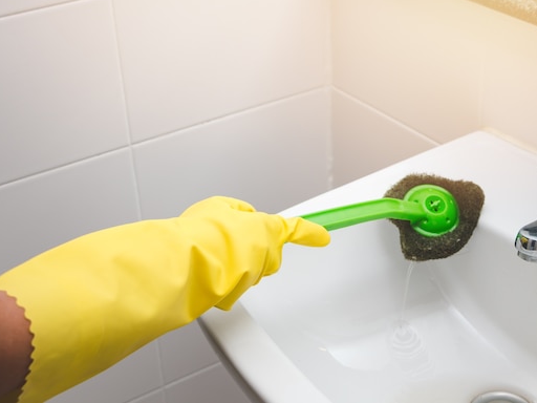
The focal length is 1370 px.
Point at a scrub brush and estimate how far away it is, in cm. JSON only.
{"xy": [416, 214], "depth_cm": 140.0}
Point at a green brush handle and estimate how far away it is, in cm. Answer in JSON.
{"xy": [412, 208], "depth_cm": 140.1}
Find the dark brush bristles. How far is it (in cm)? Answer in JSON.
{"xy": [448, 239], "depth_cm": 139.8}
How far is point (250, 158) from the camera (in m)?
1.759
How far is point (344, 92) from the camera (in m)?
1.776
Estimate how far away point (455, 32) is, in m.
1.546
